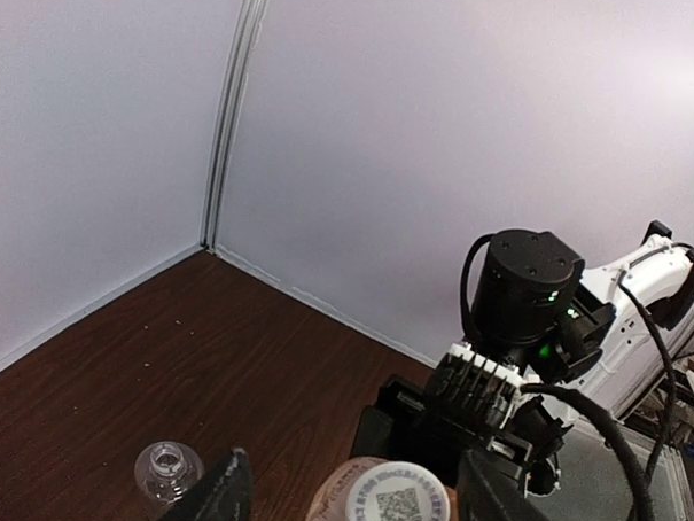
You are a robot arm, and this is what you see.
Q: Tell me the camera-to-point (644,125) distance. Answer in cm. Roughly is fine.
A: 47 cm
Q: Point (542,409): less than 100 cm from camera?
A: yes
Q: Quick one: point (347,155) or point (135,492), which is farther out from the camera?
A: point (347,155)
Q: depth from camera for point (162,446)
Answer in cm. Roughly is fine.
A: 28 cm
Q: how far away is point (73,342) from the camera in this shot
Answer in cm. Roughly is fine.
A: 51 cm
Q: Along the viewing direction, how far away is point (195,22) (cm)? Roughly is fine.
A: 56 cm
